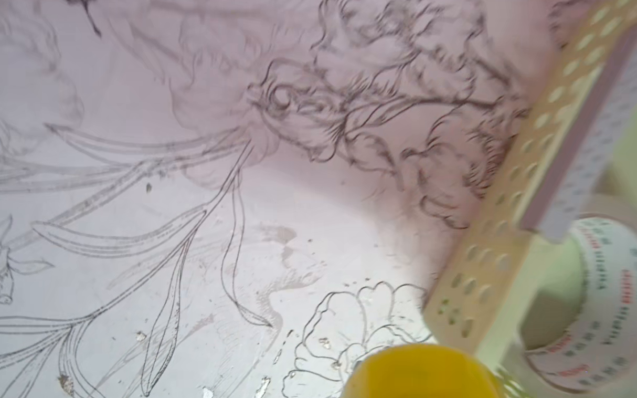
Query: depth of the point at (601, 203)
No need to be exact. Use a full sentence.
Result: The point at (601, 203) is at a depth of 15 centimeters.
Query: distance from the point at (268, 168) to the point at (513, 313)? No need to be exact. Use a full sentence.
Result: The distance from the point at (268, 168) to the point at (513, 313) is 13 centimeters.
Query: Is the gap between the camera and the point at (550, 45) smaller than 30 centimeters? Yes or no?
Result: Yes.
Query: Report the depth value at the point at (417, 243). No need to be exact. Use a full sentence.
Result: The point at (417, 243) is at a depth of 19 centimeters.
